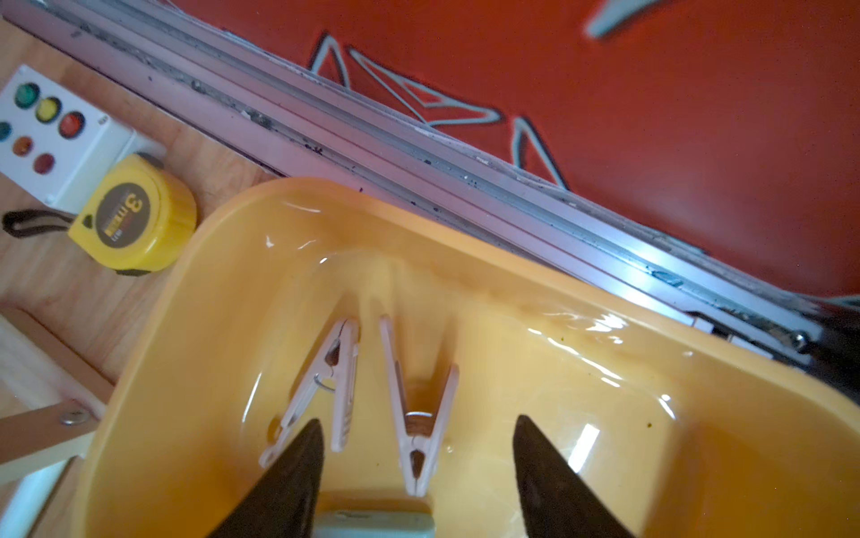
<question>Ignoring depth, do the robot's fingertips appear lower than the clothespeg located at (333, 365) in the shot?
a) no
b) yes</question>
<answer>b</answer>
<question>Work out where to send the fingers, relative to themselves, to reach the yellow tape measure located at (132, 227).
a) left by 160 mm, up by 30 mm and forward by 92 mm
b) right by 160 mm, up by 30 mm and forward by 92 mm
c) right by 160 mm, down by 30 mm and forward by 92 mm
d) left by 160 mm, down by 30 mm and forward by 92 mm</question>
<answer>a</answer>
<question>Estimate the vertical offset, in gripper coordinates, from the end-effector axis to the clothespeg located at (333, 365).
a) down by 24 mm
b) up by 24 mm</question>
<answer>a</answer>
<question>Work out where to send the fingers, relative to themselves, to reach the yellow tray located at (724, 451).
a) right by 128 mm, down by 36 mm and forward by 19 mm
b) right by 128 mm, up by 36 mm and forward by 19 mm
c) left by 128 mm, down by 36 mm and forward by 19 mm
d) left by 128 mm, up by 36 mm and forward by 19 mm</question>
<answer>a</answer>
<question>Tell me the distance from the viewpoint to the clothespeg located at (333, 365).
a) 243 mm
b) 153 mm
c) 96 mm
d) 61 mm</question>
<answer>b</answer>
